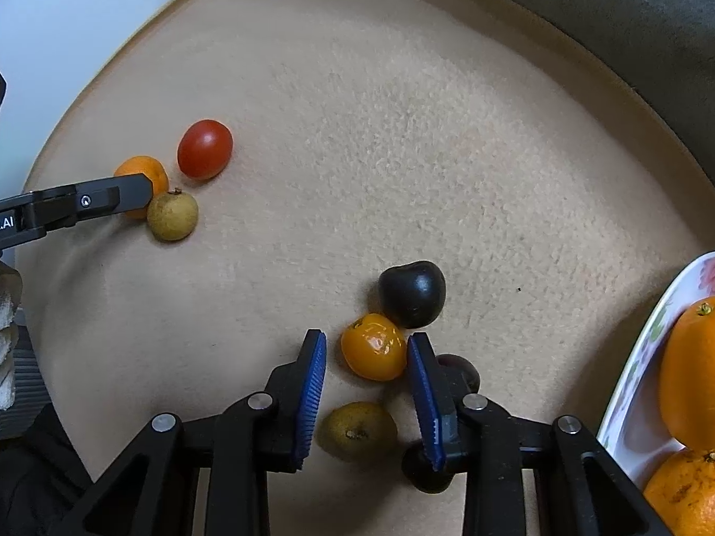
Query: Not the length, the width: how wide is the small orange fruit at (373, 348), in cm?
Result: 2.4
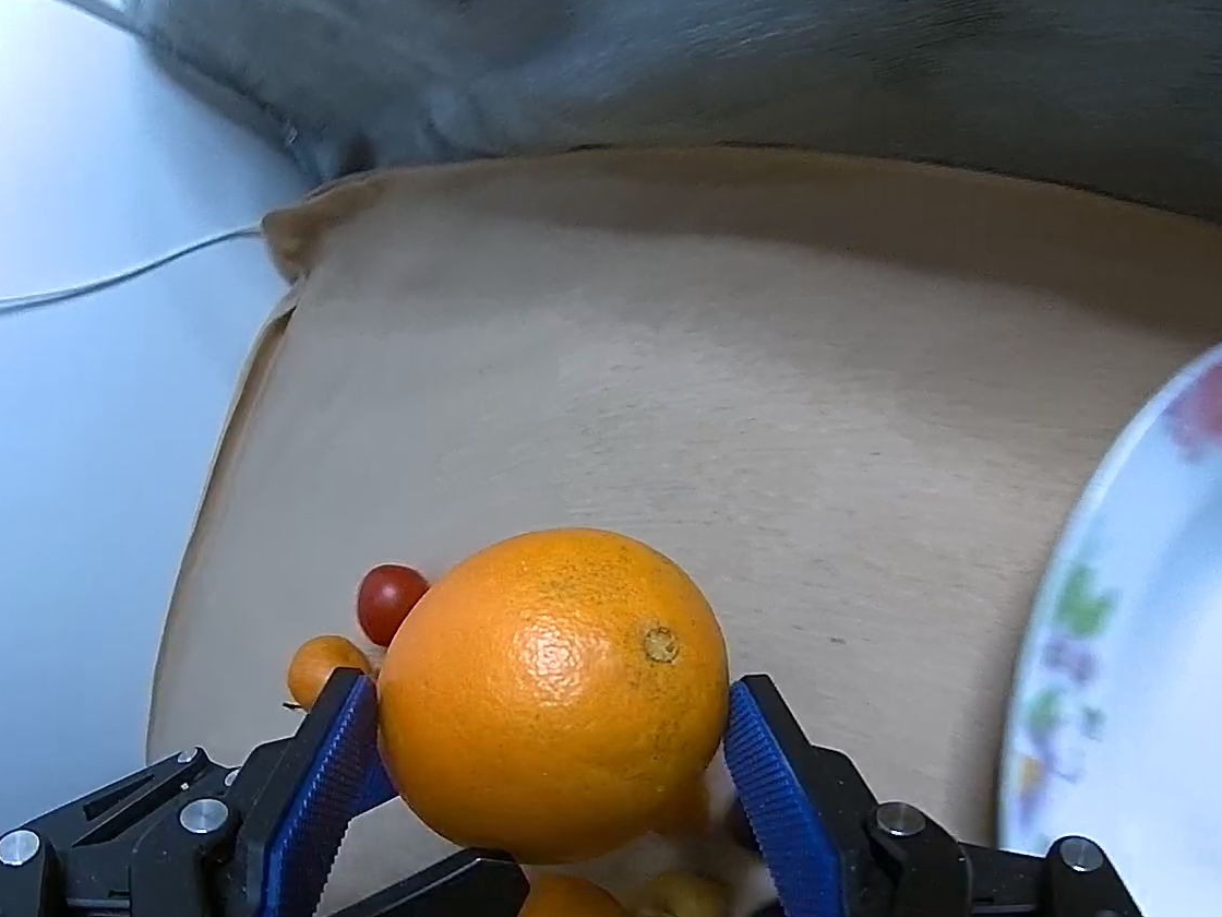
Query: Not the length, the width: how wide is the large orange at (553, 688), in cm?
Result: 5.9
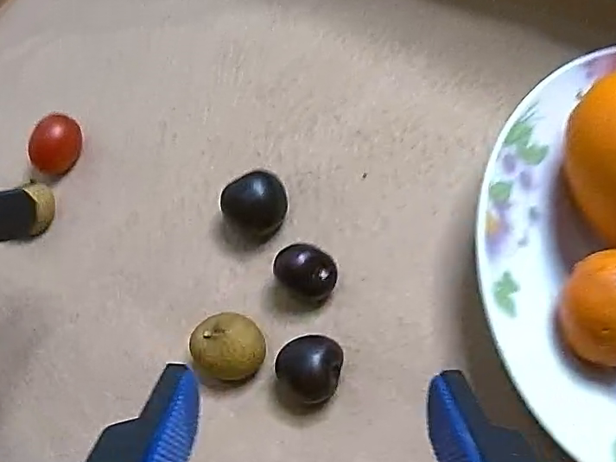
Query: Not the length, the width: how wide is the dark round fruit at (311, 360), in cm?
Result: 2.3
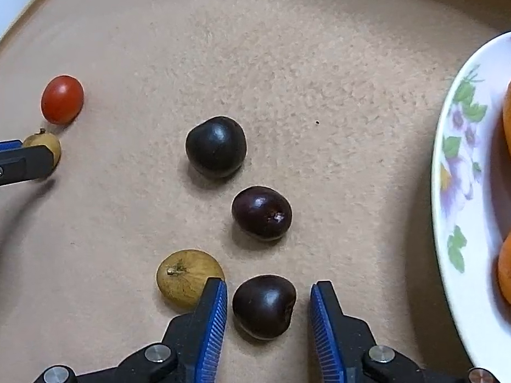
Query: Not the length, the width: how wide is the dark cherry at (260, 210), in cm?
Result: 2.4
